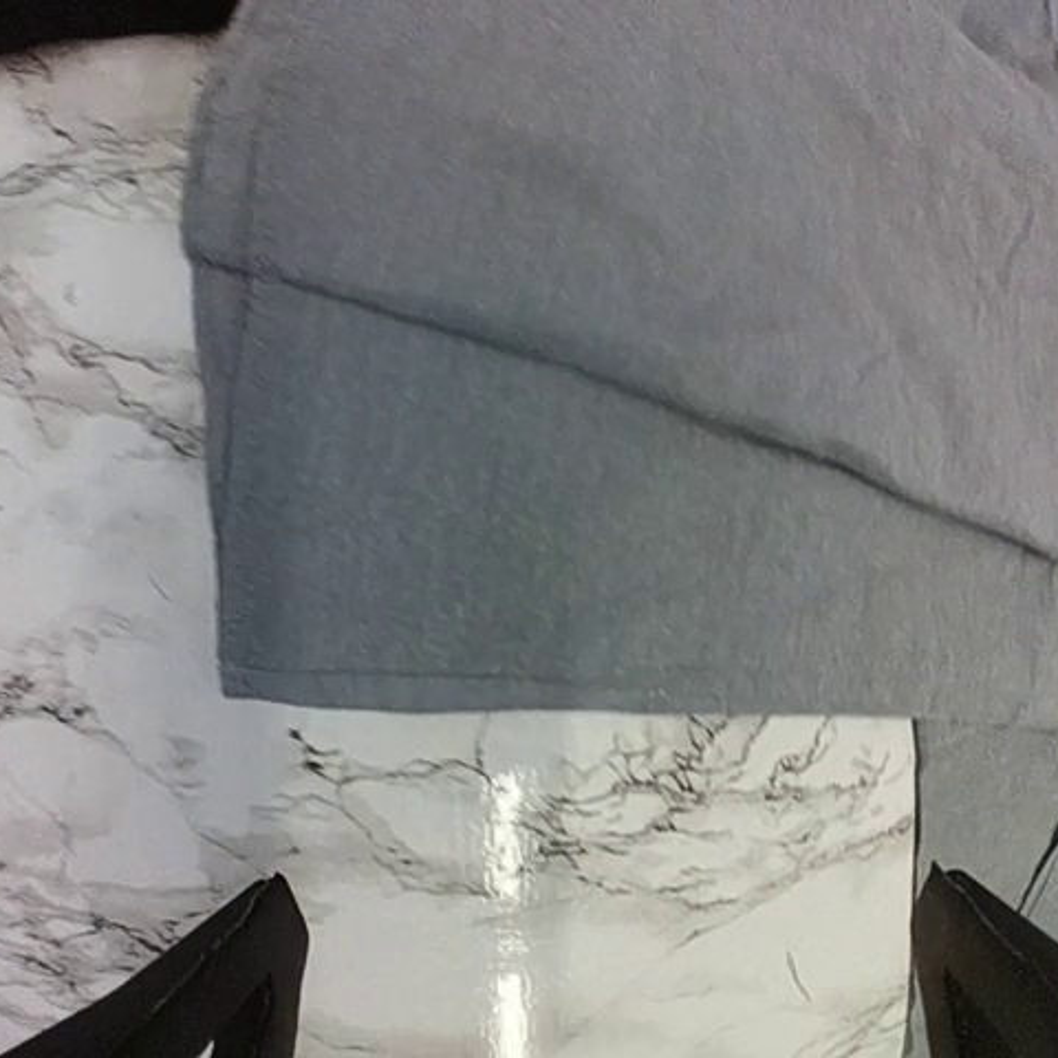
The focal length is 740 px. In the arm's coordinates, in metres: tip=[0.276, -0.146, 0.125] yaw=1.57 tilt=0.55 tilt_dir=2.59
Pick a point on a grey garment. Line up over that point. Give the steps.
Grey garment: at (704, 353)
Spot straight below the gripper: (484, 744)
Offset right in the image: about 0.071 m
Offset up in the image: about 0.116 m
Image right, in the arm's axes = (cos(yaw), sin(yaw)) = (cos(1.57), sin(1.57)) = (0.001, 1.000)
Image up, in the arm's axes = (-sin(yaw), cos(yaw)) = (-1.000, 0.001)
Move = offset right * image right + offset up * image up = 0.071 * (0.001, 1.000) + 0.116 * (-1.000, 0.001) = (-0.116, 0.071) m
Goal = tip + move = (0.276, -0.146) + (-0.116, 0.071) = (0.160, -0.075) m
Distance to move = sqrt((-0.116)^2 + 0.071^2) = 0.136 m
Lined up to begin with (within 0.02 m)? 0.136 >= 0.02, so no
